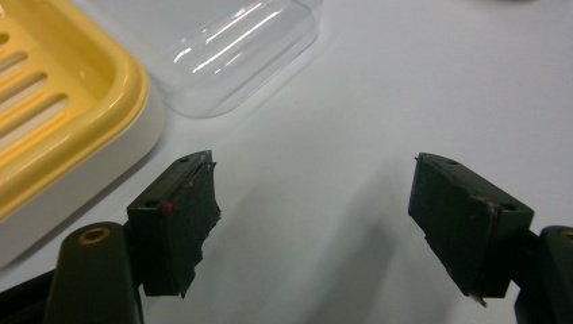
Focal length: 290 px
Query: please estimate depth for the surface at (270, 181)
In millimeters, please.
Result: 122 mm.
Query: please estimate depth for the yellow soap dish at (61, 107)
In millimeters, please.
Result: 133 mm.
Query: please estimate depth for the surface at (231, 173)
In millimeters, please.
Result: 123 mm.
Query: please estimate depth for the surface at (485, 220)
In millimeters, please.
Result: 65 mm.
Query: please estimate depth for the surface at (233, 235)
In millimeters, please.
Result: 113 mm.
Query: please estimate depth for the surface at (407, 66)
In millimeters, please.
Result: 150 mm.
Query: Less than 55 mm from the camera: is that where the surface at (473, 145) is? (yes/no)
Result: No.
